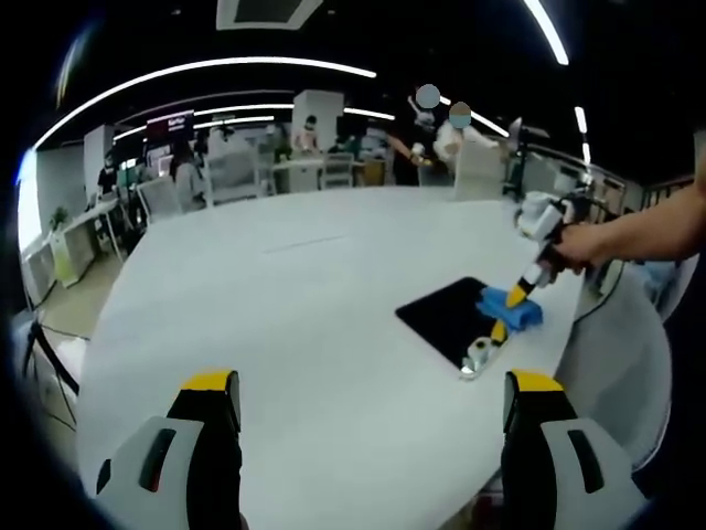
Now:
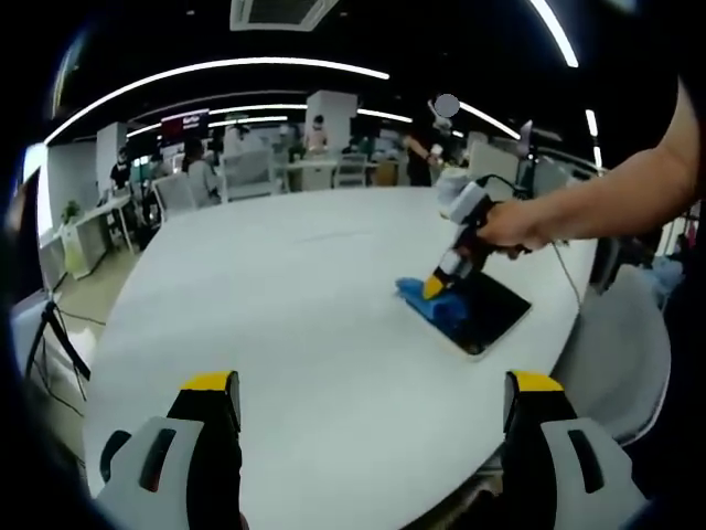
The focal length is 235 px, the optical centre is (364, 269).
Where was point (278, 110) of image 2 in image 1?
[264, 110]
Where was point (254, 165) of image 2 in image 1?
[239, 166]
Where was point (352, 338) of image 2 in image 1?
[347, 352]
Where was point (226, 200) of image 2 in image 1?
[211, 203]
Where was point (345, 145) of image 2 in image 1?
[332, 144]
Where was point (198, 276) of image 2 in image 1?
[183, 287]
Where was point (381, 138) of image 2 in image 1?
[367, 137]
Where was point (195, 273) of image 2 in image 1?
[181, 283]
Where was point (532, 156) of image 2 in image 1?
[521, 153]
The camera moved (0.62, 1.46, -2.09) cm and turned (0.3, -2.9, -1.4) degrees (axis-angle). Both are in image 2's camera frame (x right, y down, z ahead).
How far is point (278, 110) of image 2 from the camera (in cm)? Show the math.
In image 1: (264, 110)
Lens distortion: too large to triangulate
Depth ≈ 373.6 cm
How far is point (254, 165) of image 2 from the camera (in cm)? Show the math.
In image 1: (239, 166)
Lens distortion: too large to triangulate
Depth ≈ 164.7 cm
